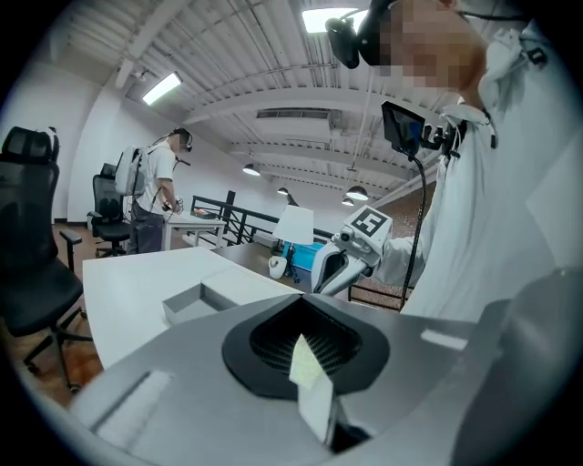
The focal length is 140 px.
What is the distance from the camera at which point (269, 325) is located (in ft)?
0.23

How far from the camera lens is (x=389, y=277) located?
0.30 meters

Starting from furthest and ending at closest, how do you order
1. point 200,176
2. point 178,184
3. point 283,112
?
point 200,176 > point 178,184 > point 283,112

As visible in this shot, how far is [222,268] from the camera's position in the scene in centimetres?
54.5

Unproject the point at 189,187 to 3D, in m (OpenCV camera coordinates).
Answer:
(-2.449, -1.031, 2.741)

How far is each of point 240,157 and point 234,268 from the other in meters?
4.39

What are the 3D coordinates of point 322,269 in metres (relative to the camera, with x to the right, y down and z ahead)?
(0.052, 0.068, 0.233)

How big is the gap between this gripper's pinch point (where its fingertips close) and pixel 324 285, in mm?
121

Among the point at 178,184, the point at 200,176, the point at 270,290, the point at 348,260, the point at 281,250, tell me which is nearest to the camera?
the point at 348,260

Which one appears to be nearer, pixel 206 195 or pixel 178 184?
pixel 178 184

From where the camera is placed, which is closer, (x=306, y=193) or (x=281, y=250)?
(x=281, y=250)

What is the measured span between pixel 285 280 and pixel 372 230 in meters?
0.49

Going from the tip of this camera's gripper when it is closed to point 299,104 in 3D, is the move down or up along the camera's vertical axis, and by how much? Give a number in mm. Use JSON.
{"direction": "up", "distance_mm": 1895}

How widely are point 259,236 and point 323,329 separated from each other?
1.10 metres

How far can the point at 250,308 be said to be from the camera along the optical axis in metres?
0.08

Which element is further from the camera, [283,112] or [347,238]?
[283,112]

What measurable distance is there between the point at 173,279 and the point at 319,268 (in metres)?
0.46

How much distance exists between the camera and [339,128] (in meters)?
2.21

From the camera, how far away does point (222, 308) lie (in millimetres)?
307

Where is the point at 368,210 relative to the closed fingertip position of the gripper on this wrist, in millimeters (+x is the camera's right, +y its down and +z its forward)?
(136, -93, 132)

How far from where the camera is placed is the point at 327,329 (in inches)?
2.95

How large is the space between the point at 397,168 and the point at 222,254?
389.2 cm

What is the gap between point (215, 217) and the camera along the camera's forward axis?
1.58 meters

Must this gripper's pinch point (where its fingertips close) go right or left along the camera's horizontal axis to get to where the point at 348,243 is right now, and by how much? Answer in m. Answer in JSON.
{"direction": "right", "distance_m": 0.095}

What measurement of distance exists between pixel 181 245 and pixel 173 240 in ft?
0.70

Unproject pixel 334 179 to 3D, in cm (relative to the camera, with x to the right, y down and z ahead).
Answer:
(135.1, -167.1, 419.4)

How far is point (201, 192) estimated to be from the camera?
3.05 meters
